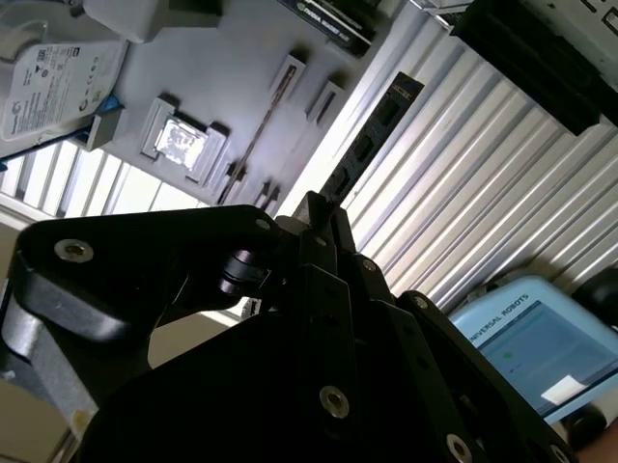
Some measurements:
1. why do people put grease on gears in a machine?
it cuts down friction and wear so the gears run smoothly and last longer.
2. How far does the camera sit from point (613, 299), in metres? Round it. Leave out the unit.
0.41
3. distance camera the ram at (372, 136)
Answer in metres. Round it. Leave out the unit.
0.14
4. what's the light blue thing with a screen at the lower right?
it's a universal robots teach pendant.
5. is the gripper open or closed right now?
closed on a thin dark stick
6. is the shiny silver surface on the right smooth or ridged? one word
ridged
